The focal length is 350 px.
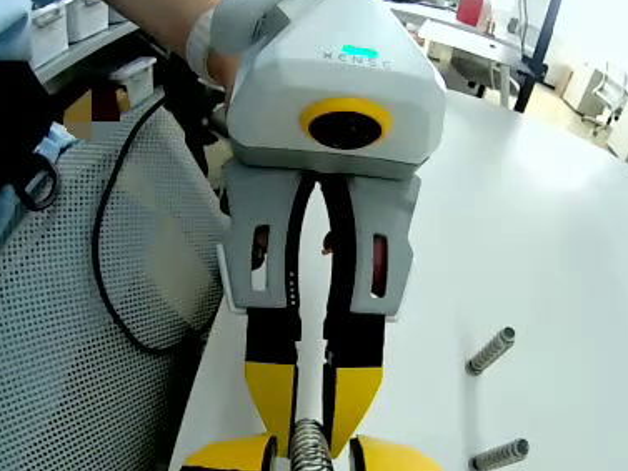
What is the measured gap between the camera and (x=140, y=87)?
1750mm

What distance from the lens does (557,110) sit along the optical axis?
10.053ft

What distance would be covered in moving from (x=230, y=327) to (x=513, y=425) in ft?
0.81

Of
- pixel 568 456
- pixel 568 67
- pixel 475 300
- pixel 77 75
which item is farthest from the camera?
pixel 568 67

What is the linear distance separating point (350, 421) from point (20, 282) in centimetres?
20.2

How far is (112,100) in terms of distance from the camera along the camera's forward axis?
163.8 cm

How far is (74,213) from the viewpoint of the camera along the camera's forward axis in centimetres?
19.7

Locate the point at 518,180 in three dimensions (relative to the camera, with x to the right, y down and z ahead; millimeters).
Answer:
(311, -90, 471)

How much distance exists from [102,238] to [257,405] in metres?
0.16

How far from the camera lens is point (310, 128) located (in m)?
0.11

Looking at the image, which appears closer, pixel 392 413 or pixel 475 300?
pixel 392 413

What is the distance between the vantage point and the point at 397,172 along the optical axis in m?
0.14

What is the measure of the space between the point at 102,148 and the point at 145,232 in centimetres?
7.3

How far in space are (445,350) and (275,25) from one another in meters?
0.26

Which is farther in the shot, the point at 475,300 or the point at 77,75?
the point at 77,75

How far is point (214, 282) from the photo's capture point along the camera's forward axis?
30.9 centimetres

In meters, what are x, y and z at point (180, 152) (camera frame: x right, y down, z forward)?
(-0.112, -0.072, 0.280)

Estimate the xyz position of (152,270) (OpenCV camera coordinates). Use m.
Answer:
(-0.123, 0.025, 0.250)

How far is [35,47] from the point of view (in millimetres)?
905

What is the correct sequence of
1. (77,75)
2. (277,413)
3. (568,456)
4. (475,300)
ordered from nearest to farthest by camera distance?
(277,413)
(568,456)
(475,300)
(77,75)

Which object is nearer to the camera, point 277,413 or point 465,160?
point 277,413

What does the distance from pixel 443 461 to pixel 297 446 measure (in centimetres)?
14.4

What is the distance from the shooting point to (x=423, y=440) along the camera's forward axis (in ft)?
0.70
